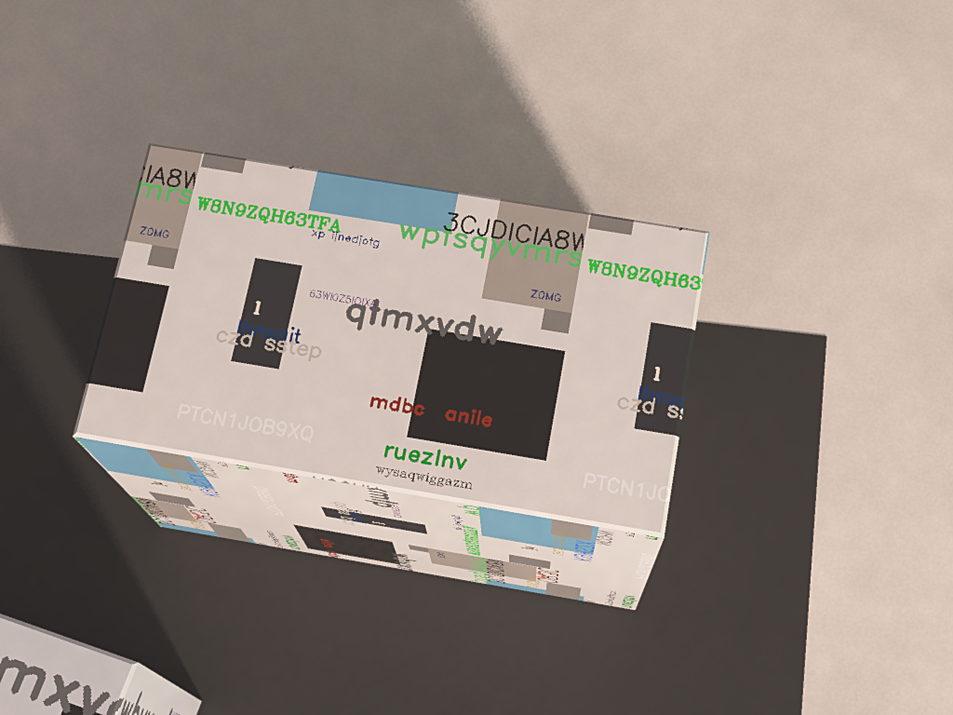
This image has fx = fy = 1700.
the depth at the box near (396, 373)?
Approximately 34.4 centimeters.
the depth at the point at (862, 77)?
Approximately 46.1 centimeters.
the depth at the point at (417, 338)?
Approximately 34.7 centimeters.
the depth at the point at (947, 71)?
Approximately 46.1 centimeters.
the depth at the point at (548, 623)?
Approximately 41.8 centimeters.
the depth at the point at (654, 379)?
Approximately 34.3 centimeters.
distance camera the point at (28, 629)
It's about 34.4 centimeters away.
